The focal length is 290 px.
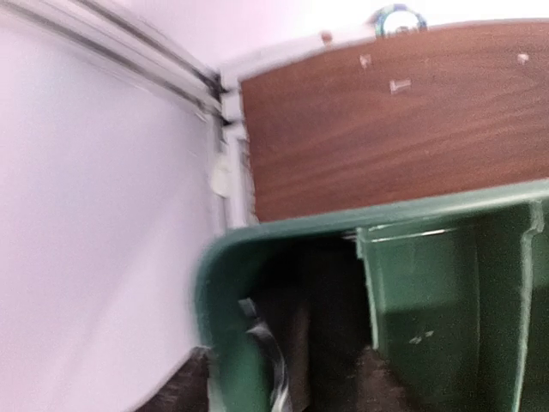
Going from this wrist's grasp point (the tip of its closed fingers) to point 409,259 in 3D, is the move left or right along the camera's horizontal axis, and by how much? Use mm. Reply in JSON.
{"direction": "right", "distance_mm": 71}

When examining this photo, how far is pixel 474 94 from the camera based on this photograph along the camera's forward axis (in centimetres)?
13.7

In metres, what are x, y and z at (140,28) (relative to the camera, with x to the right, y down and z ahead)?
(-0.093, -0.122, 0.147)

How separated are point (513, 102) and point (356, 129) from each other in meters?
0.104

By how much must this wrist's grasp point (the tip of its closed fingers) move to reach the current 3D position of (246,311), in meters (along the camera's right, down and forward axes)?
(-0.017, -0.011, 0.028)

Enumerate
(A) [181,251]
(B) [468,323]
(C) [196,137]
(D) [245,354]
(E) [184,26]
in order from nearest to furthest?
(D) [245,354] → (B) [468,323] → (E) [184,26] → (A) [181,251] → (C) [196,137]

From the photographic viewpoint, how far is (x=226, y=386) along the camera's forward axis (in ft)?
0.346

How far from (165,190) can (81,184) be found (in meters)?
0.075

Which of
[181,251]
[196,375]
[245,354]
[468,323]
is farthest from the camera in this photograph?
[181,251]

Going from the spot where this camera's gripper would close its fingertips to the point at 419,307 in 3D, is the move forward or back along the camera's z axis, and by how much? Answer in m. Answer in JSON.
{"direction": "forward", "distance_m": 0.055}

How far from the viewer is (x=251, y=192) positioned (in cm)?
18.9

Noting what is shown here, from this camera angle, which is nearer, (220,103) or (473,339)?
(473,339)

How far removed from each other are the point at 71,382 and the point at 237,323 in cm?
9.9

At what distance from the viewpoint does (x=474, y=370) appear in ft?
0.430

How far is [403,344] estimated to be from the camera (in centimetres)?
15.0

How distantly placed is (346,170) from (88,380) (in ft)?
0.626

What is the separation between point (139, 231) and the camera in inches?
6.92

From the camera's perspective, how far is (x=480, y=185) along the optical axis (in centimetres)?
13.6

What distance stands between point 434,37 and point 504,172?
97mm

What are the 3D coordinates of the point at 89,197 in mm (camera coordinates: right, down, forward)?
(-110, -10, 141)

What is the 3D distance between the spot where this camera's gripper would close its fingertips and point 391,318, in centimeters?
8.7

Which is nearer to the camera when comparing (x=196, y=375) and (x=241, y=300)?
(x=196, y=375)

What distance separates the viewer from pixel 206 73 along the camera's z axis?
0.221m

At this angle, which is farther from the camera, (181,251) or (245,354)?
(181,251)

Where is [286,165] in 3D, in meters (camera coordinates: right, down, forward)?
(0.003, -0.031, 0.181)

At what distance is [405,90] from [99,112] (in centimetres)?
19.1

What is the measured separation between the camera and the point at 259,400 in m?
0.115
